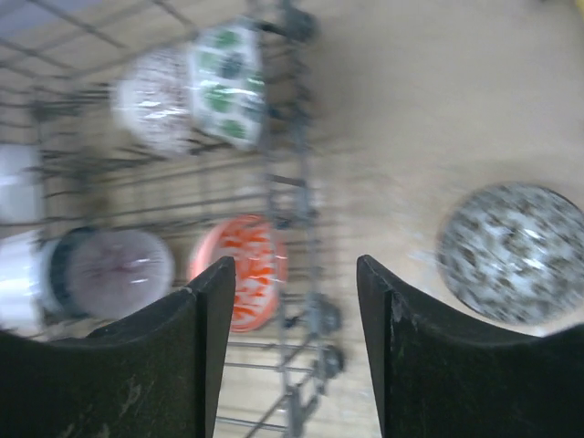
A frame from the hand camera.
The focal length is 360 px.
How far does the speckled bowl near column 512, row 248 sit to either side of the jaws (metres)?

right 0.181

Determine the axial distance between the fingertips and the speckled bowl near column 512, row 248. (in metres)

0.089

